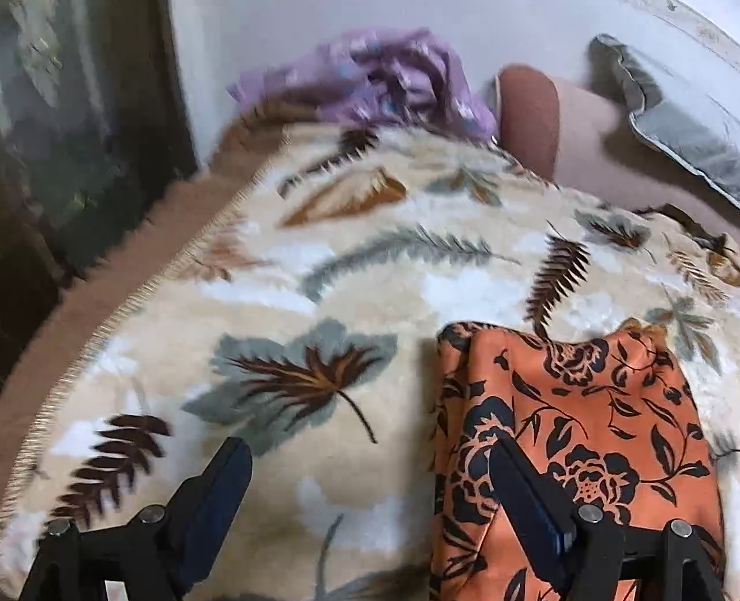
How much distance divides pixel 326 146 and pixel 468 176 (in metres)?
0.228

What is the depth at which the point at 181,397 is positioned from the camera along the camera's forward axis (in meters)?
0.229

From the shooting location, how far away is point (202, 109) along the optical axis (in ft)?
2.797

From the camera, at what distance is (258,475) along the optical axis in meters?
0.192

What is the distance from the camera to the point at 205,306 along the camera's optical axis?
305 mm

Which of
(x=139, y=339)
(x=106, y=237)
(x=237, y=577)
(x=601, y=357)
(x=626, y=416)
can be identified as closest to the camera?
(x=237, y=577)

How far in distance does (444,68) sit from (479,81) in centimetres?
32.3

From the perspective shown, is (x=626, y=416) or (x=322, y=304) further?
(x=322, y=304)

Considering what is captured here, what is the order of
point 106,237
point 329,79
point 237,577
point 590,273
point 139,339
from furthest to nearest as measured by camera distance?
point 106,237 > point 329,79 > point 590,273 > point 139,339 > point 237,577

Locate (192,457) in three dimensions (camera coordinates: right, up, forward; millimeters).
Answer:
(-119, -101, 196)

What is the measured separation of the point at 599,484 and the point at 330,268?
0.290 meters

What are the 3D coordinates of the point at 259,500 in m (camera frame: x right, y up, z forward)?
(-0.068, -0.119, 0.181)

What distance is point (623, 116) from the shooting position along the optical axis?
1.554 ft

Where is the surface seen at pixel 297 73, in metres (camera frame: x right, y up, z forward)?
(-0.118, 0.383, 0.492)

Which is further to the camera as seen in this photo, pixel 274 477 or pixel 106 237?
pixel 106 237

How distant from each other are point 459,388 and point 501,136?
0.543 m

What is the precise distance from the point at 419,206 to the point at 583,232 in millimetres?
245

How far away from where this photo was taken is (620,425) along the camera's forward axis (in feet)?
0.583

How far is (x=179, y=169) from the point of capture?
87.8cm

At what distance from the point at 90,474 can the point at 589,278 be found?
20.92 inches

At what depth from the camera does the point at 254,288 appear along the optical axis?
0.324 metres

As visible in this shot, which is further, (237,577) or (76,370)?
(76,370)

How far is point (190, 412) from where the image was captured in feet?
0.726
